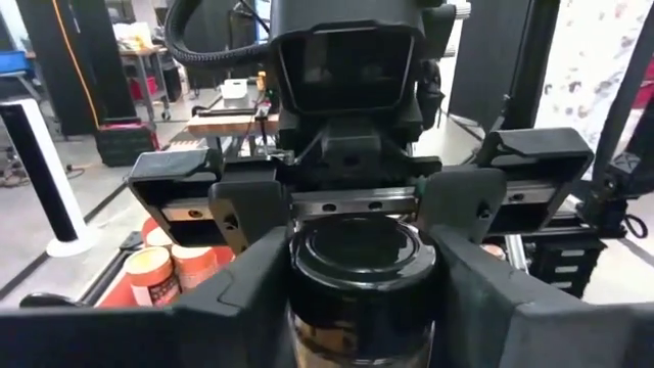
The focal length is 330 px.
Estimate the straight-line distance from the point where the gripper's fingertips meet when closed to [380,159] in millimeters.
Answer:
41

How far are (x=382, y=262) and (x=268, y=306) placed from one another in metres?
0.03

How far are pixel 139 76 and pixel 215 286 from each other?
4795 mm

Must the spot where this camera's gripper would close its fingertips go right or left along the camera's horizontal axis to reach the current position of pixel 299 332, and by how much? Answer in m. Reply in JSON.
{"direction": "left", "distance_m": 0.018}

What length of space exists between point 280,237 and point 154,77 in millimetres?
5201

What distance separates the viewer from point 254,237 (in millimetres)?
131

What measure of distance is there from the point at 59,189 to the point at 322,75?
2.42 meters

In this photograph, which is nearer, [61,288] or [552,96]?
[61,288]

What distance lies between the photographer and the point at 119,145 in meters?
3.32

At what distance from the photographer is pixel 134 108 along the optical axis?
11.648 ft

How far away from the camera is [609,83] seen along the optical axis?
7.185ft

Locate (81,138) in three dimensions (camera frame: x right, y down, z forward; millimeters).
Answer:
(-2984, -585, 3943)

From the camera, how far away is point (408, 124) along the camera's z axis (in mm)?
134

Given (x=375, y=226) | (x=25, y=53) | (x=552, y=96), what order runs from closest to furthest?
(x=375, y=226) < (x=552, y=96) < (x=25, y=53)

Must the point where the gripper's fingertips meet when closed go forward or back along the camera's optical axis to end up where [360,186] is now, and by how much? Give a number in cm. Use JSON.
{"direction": "forward", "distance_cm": 3.6}

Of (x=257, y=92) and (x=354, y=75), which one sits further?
(x=257, y=92)

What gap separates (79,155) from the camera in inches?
139.52

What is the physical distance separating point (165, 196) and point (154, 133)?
3737 millimetres

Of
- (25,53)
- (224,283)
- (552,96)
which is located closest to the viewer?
(224,283)

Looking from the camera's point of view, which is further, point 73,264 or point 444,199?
point 73,264

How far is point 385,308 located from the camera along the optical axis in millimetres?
81

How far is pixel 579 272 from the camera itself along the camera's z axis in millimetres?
705

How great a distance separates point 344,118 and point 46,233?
2890 mm

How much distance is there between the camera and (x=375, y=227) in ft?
0.34

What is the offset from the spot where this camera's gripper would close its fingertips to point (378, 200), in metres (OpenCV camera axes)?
(0.011, -0.013, 0.030)

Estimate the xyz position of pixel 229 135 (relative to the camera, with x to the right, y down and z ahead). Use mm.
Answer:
(-497, -257, 1646)

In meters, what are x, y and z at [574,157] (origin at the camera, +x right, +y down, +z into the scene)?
(0.094, -0.011, 0.125)
